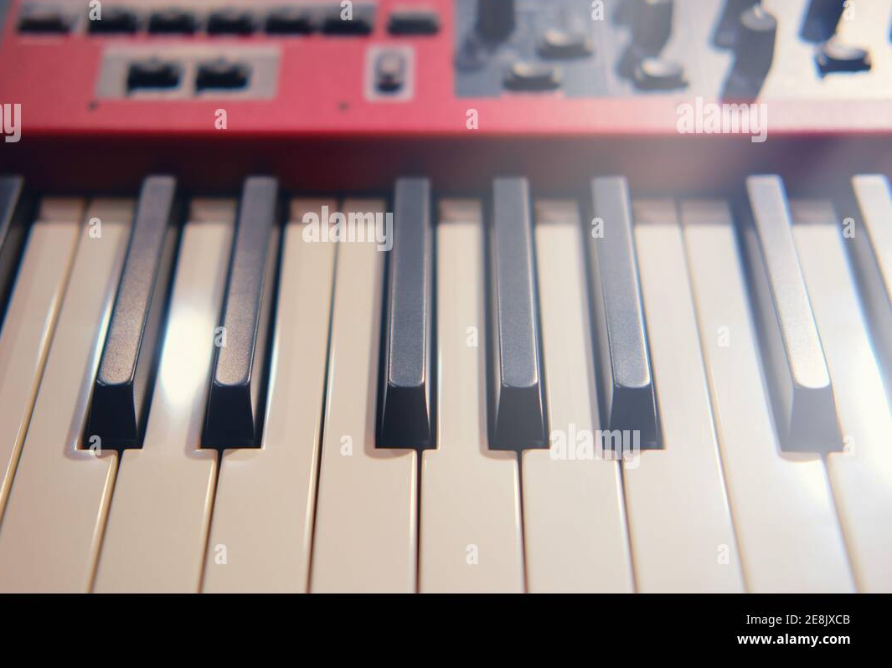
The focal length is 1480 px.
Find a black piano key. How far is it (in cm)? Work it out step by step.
Location: (789, 325)
Endpoints: (758, 177), (812, 449)
Span in the image = sqrt((812 - 758)**2 + (449 - 177)**2) = 277 px
True span ~ 7.0 cm
Distance from the camera = focal length * true span / span in the image = 1480 * 7.0 / 277 = 37.4 cm
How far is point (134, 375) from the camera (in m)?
0.370
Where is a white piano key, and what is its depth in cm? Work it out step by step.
Location: (56, 431)
Endpoints: (36, 591), (108, 202)
Span in the image = sqrt((108 - 36)**2 + (591 - 202)**2) = 396 px
True span ~ 9.8 cm
Distance from the camera = focal length * true span / span in the image = 1480 * 9.8 / 396 = 36.6 cm
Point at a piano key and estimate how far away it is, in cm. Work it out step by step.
Location: (288, 444)
Endpoints: (252, 591), (324, 202)
Span in the image = sqrt((324 - 252)**2 + (591 - 202)**2) = 396 px
True span ~ 9.7 cm
Distance from the camera = focal length * true span / span in the image = 1480 * 9.7 / 396 = 36.3 cm
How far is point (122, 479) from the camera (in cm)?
36.2
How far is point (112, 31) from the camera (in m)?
0.430
